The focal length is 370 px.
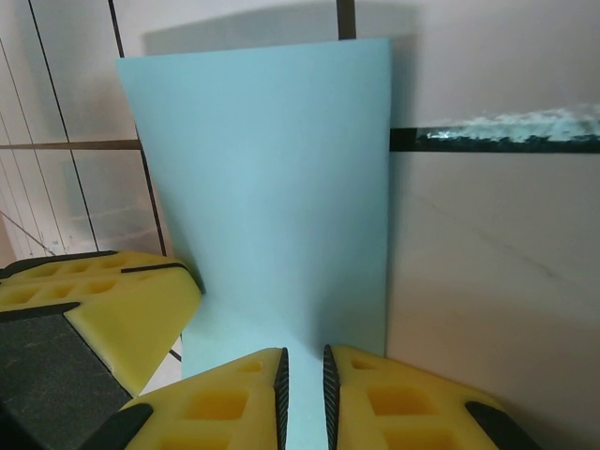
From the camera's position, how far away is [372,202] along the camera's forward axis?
2.83 inches

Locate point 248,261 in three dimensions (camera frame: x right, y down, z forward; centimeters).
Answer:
(-1.5, 0.9, 10.9)

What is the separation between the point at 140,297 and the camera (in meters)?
0.118

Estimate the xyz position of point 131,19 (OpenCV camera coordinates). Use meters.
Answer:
(-0.054, -0.068, 0.119)

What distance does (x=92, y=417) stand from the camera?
114mm

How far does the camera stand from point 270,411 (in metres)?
0.064

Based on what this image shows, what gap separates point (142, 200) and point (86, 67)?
62 millimetres

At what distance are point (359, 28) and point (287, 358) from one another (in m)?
0.073

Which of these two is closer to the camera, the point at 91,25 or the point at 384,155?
the point at 384,155

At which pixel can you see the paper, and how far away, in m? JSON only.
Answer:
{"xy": [272, 187], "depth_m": 0.092}

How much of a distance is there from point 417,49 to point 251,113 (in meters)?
0.043

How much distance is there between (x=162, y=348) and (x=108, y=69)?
0.107m

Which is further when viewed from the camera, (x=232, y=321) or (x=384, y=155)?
(x=232, y=321)

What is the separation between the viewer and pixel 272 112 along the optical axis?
3.31 inches

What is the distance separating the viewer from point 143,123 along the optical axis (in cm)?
12.9

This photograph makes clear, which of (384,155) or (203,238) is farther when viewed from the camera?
(203,238)

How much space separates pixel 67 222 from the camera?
266 millimetres

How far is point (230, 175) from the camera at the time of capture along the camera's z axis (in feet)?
0.336
